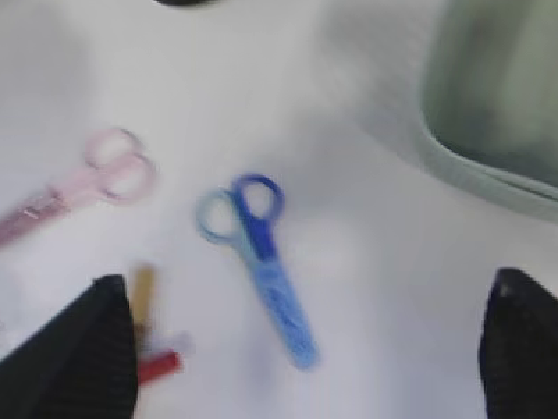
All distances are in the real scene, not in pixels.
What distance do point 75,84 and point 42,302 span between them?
14.3cm

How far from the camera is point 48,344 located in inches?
3.77

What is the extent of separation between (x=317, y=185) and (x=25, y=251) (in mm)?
182

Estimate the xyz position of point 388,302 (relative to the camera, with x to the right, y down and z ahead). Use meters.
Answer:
(0.064, 0.054, 0.401)

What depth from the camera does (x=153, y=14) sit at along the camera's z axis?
0.465 metres

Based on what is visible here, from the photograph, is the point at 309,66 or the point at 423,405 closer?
the point at 423,405

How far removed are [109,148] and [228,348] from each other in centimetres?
14.8

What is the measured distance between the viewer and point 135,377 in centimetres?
12.7

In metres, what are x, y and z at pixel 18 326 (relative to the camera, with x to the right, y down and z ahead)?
(-0.152, 0.067, 0.418)

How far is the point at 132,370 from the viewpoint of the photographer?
4.87 inches

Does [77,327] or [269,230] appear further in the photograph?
[269,230]

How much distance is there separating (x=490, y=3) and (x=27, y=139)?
0.313m

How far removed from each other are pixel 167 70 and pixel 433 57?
0.581 feet

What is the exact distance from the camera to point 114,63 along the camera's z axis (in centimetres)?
45.8

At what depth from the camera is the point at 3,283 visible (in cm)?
42.5

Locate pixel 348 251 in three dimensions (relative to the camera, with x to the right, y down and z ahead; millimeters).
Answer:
(42, 25, 410)

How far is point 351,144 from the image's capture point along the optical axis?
426 millimetres

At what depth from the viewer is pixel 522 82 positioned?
42.1cm

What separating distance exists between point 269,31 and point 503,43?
0.154 metres

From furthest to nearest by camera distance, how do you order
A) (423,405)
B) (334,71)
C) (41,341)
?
(334,71), (423,405), (41,341)

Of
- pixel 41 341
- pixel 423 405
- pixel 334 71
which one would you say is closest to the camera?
pixel 41 341

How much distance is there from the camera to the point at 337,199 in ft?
1.373
